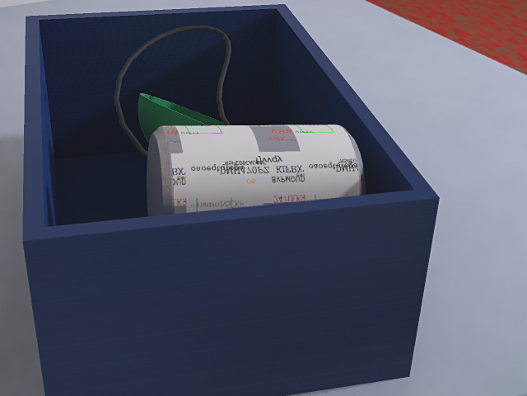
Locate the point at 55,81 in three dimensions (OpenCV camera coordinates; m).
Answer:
(-0.160, -0.090, 0.634)

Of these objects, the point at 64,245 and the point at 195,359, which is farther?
the point at 195,359

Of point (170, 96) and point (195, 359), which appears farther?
point (170, 96)

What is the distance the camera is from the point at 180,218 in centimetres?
38.4

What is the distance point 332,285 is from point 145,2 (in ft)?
2.25

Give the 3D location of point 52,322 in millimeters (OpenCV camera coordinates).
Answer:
(-101, 59, 391)

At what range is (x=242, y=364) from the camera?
17.11 inches

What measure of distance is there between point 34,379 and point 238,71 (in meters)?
0.31

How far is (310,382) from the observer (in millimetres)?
454

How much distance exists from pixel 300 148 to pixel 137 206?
208mm

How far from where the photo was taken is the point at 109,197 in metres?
0.62

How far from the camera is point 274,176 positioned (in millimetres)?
428

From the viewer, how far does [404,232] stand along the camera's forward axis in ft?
1.36

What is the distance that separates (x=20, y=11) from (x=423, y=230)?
70.9cm

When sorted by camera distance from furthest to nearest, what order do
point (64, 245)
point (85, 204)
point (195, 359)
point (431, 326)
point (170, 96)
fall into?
1. point (170, 96)
2. point (85, 204)
3. point (431, 326)
4. point (195, 359)
5. point (64, 245)

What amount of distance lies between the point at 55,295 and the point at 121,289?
0.03 m

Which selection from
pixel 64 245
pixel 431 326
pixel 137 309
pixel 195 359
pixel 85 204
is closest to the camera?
pixel 64 245

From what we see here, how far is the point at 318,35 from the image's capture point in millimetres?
937

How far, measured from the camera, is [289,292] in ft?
1.37

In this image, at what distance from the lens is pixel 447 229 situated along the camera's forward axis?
602mm

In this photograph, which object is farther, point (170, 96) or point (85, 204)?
point (170, 96)

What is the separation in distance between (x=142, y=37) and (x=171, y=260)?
0.955 ft

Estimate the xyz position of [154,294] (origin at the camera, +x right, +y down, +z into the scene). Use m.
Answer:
(-0.053, 0.046, 0.397)
